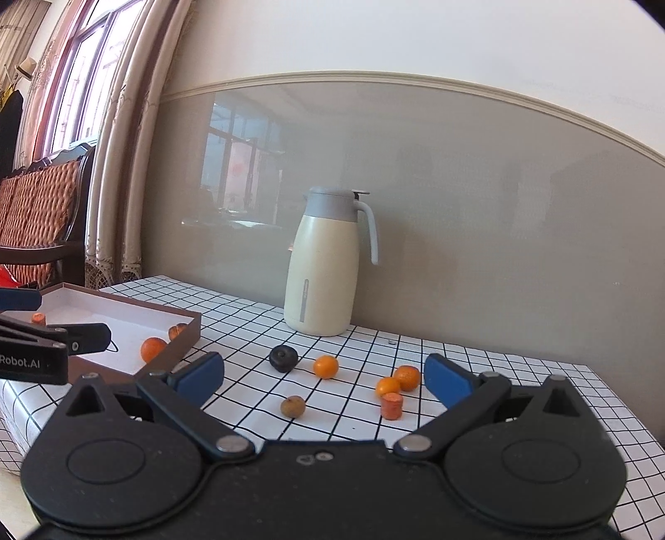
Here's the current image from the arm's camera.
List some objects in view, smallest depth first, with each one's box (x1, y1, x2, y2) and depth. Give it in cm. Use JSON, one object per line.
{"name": "orange fruit", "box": [140, 337, 167, 363], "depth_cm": 36.0}
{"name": "orange fruit", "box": [375, 377, 401, 396], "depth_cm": 38.2}
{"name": "orange fruit", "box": [392, 365, 421, 391], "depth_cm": 40.2}
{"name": "orange fruit", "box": [313, 355, 339, 379], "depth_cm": 41.7}
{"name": "black round object", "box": [268, 344, 299, 373], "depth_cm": 42.9}
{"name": "shallow cardboard box", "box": [39, 283, 201, 383], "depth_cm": 46.6}
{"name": "cream thermos jug", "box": [284, 187, 378, 336], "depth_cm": 54.7}
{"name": "beige curtain", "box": [86, 0, 192, 288], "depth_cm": 71.7}

